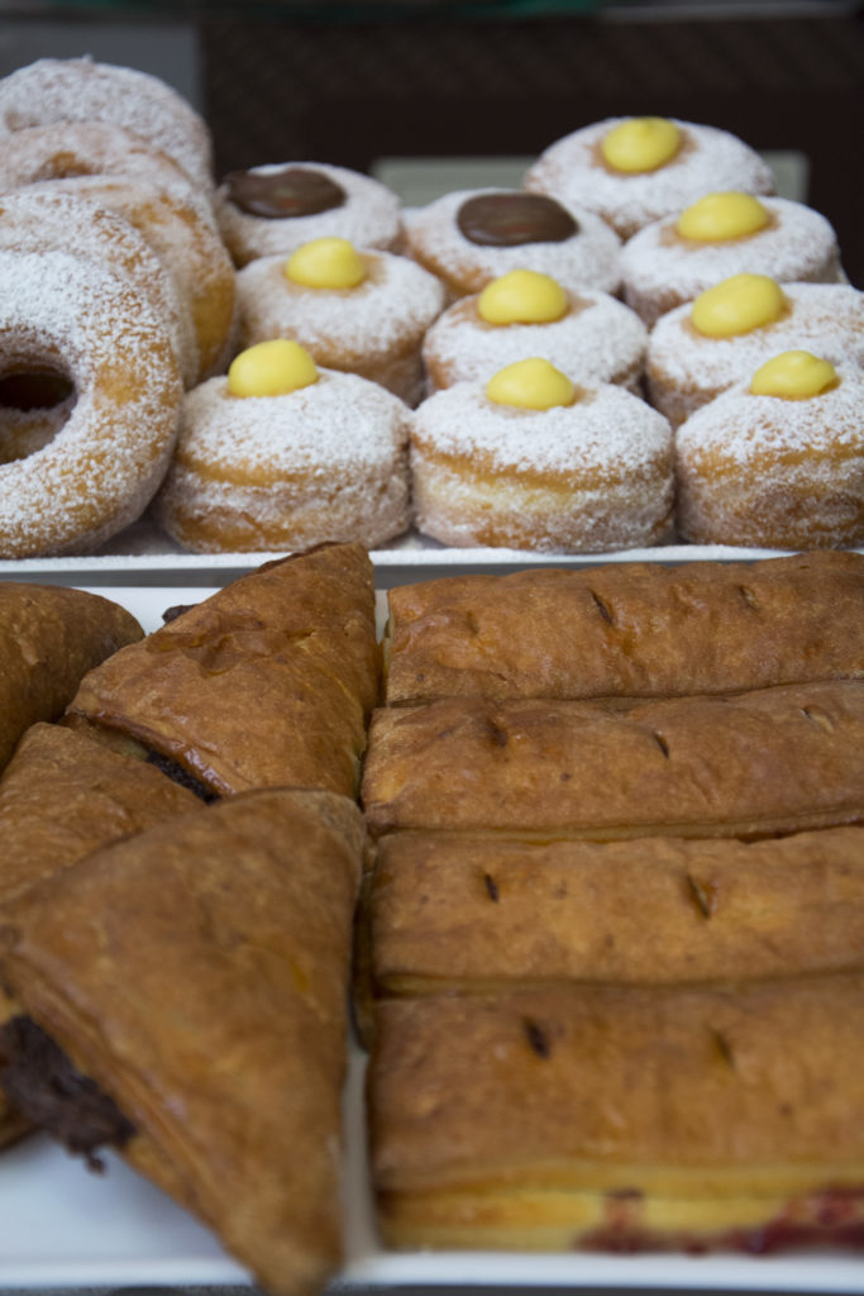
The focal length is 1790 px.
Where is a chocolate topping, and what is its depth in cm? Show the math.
Pixel: (515, 219)
Opposite edges: (456, 218), (576, 222)
Span in the image = √((576 - 456)² + (222 - 218)²) = 120 px
True span ≈ 4.7 cm
Depth = focal length · true span / span in the image = 1790 · 4.7 / 120 = 70.1 cm
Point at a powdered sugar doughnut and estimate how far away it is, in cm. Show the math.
Pixel: (540, 471)
Opposite edges: (411, 466), (669, 479)
Span in the image = √((669 - 411)² + (479 - 466)²) = 258 px
True span ≈ 8.5 cm
Depth = focal length · true span / span in the image = 1790 · 8.5 / 258 = 59.0 cm
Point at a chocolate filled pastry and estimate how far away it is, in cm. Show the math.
Pixel: (256, 680)
Opposite edges: (79, 720), (375, 630)
Span in the image = √((375 - 79)² + (720 - 630)²) = 309 px
True span ≈ 8.4 cm
Depth = focal length · true span / span in the image = 1790 · 8.4 / 309 = 48.7 cm
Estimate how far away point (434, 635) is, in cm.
51.0
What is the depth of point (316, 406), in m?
0.60
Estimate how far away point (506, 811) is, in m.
0.46
